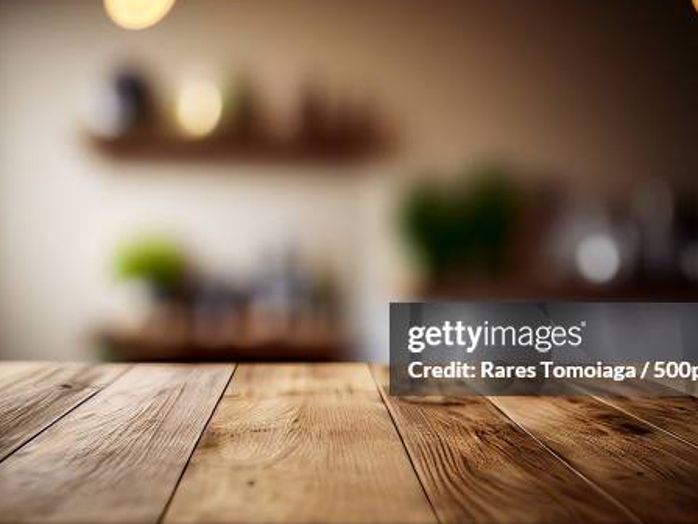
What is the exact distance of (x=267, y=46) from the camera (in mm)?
3075

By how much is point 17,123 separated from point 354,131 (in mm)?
1420

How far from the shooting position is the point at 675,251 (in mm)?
3005

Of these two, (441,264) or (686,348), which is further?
(441,264)

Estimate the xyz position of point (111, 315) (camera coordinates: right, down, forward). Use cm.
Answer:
(-101, 23, 307)

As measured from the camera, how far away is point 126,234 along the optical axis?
304cm

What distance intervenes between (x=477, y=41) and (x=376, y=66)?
0.45m

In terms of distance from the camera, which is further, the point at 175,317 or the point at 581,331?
the point at 175,317

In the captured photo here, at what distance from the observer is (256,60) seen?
10.1ft

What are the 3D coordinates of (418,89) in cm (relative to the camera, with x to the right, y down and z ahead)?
(29, -73, 314)

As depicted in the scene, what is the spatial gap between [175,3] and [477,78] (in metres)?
1.32

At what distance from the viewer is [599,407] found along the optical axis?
104 cm

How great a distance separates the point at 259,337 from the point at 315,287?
406mm

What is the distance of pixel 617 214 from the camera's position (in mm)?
3222

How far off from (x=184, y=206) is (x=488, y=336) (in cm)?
222

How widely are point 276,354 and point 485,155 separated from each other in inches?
48.3

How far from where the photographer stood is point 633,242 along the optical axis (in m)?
3.04

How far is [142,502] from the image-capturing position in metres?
0.61

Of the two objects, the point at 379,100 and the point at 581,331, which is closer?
the point at 581,331

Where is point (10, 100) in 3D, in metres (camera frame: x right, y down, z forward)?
(-1.43, -0.68, 3.01)

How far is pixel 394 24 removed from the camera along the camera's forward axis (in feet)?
10.2
